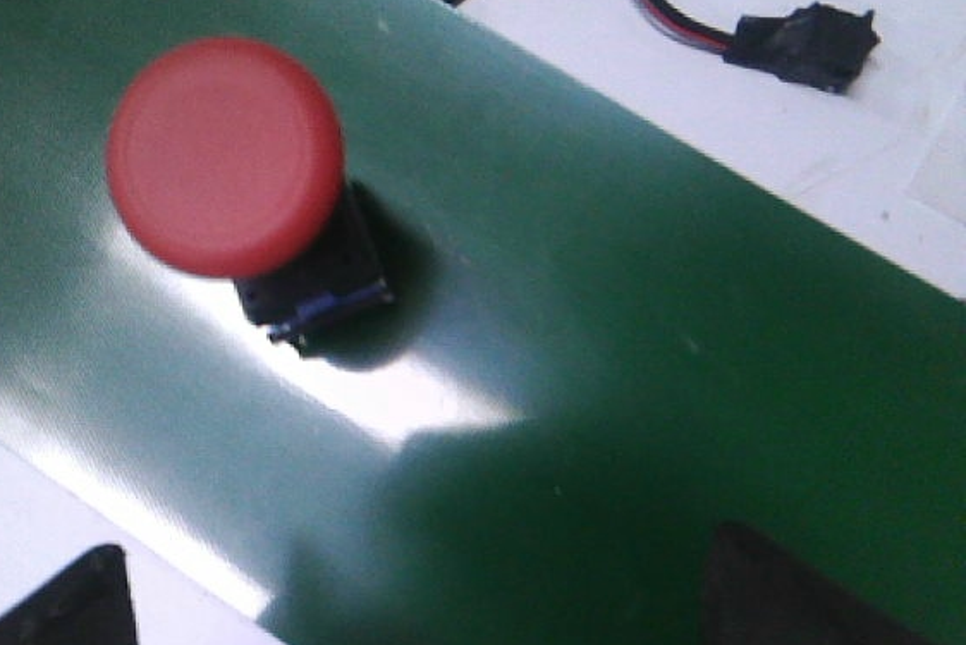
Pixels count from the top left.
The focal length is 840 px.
### What translation, sideways and vertical only, points the jaws at the red button?
Options: 32mm left; 58mm down | 32mm right; 58mm up | 32mm left; 58mm up | 32mm right; 58mm down
32mm left; 58mm up

### Would the red button remain out ahead of the end effector after it moves 60mm forward?
Options: No | Yes
No

